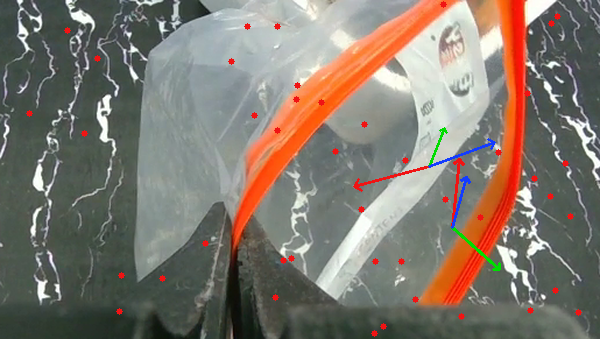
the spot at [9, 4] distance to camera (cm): 49.9
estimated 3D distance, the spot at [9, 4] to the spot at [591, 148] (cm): 63.5
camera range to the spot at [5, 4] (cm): 49.8
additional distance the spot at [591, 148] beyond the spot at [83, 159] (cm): 11.5
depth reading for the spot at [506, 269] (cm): 48.5
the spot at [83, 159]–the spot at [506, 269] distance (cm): 40.1
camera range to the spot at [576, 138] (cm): 56.4
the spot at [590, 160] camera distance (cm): 55.5
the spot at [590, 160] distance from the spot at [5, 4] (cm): 63.8
